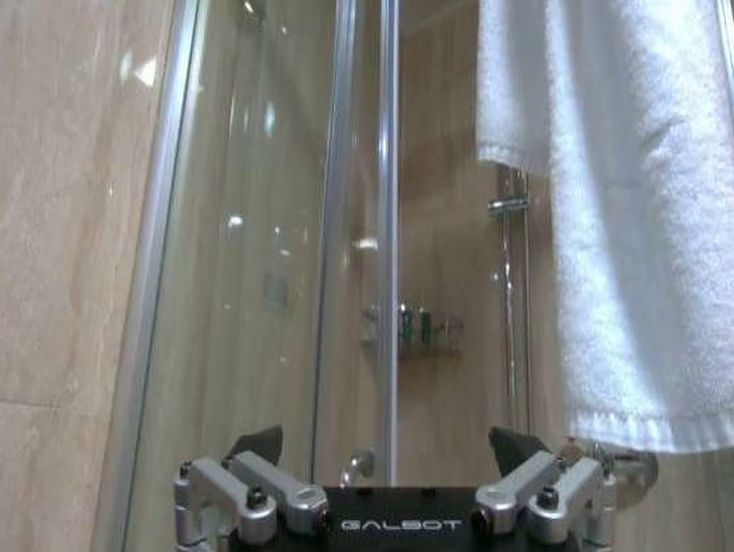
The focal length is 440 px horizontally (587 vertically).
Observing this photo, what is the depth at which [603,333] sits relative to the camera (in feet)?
1.103

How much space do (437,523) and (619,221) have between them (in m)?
0.301

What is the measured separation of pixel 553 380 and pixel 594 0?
86.7 centimetres

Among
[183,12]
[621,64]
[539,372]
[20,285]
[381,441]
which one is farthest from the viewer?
[539,372]

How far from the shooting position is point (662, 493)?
934 mm

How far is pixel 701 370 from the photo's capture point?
0.275m

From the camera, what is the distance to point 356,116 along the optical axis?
1.853 feet

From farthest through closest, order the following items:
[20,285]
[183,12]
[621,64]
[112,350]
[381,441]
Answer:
[183,12], [112,350], [20,285], [381,441], [621,64]

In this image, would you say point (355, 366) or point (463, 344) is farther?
point (463, 344)

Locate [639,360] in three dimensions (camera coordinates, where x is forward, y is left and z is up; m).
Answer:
(0.316, -0.199, -0.046)

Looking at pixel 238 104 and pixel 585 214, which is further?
pixel 238 104

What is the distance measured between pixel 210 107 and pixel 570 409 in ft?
2.484

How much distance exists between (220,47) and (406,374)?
85.1 centimetres

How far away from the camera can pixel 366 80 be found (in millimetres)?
576

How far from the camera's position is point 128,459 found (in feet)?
2.083

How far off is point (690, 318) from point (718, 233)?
45mm

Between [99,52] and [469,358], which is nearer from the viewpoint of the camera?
[99,52]

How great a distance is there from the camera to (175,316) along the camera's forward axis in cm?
72.0

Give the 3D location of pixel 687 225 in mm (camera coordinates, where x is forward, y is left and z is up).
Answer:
(291, -213, 25)

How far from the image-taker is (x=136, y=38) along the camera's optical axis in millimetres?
775

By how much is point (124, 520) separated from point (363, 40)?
0.605 metres

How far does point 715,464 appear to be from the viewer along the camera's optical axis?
0.893 m

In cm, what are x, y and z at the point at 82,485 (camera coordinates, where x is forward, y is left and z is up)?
(61.7, 41.2, -22.7)
